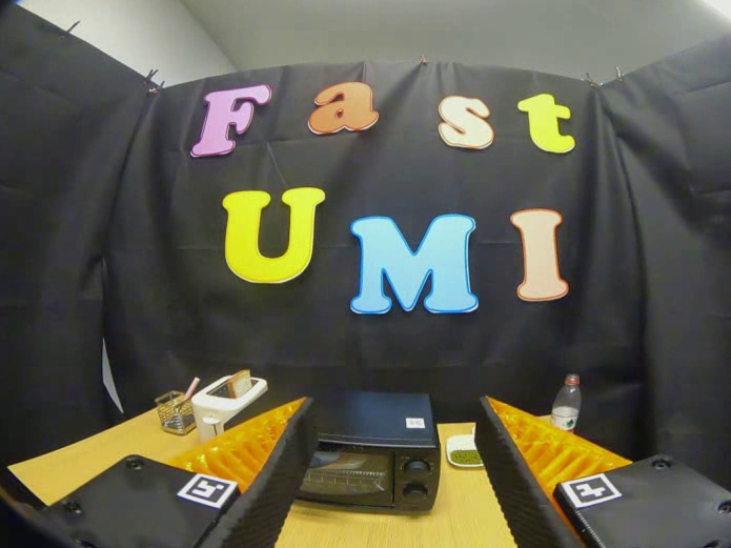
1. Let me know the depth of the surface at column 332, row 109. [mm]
1047 millimetres
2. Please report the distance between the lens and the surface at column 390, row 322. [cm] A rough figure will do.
94 centimetres
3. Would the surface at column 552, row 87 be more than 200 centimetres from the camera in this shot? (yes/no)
no
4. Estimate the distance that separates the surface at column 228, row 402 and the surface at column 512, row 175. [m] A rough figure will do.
1.04 metres
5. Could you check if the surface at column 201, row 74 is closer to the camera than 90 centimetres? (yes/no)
no
